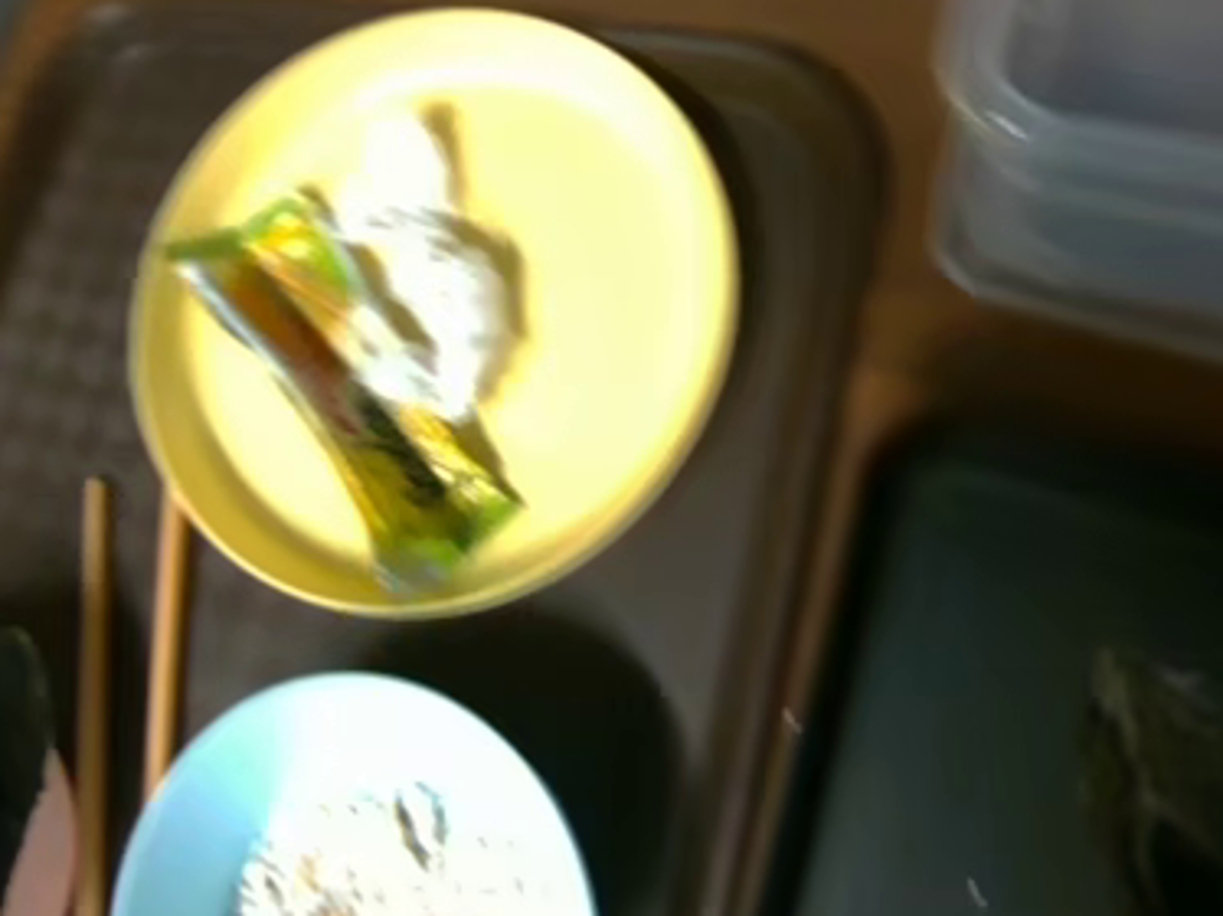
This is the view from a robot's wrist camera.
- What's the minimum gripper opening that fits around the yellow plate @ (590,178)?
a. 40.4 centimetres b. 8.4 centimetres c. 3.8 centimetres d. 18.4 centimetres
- d
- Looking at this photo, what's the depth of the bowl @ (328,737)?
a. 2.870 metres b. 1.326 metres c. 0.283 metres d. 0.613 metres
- c
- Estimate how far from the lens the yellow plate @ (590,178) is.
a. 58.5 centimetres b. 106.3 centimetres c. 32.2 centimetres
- c
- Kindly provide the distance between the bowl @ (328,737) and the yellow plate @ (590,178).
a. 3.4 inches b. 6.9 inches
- b
